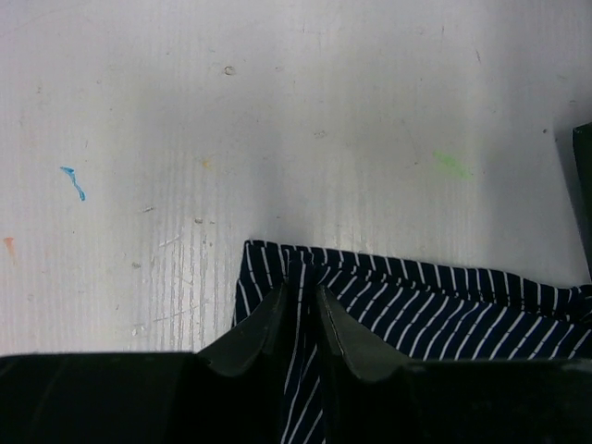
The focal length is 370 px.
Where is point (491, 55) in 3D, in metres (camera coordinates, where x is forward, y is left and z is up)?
(0.163, -0.085, 0.078)

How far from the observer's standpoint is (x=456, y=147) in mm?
162

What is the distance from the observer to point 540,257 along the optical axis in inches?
6.46

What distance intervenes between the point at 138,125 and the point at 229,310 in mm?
88

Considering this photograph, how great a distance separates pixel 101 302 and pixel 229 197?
0.070 m

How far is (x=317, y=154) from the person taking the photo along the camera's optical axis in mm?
158

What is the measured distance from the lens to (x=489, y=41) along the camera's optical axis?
163 mm

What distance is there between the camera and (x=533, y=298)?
0.157 m

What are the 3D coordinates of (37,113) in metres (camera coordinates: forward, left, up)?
(0.151, 0.112, 0.048)

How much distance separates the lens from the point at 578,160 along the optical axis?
15.1 cm

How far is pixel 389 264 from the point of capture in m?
0.156

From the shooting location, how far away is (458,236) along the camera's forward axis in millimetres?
161

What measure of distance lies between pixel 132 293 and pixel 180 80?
0.304ft

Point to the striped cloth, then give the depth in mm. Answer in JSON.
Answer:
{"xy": [444, 314], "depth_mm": 154}

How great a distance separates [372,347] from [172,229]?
0.336 feet
